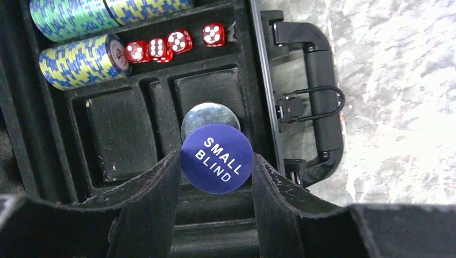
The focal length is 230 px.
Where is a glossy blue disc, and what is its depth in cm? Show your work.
Position in the image: (216, 157)
Endpoints: (217, 122), (217, 193)
Apparent size = 193 - 122 = 71 px
Actual size ≈ 4.7 cm
Distance from the camera = focal length · actual size / apparent size = 230 · 4.7 / 71 = 15.2 cm
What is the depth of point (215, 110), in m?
0.223
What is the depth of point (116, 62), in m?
0.206
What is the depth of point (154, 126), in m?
0.233
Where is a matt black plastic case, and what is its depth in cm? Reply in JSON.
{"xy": [121, 134], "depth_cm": 24.5}
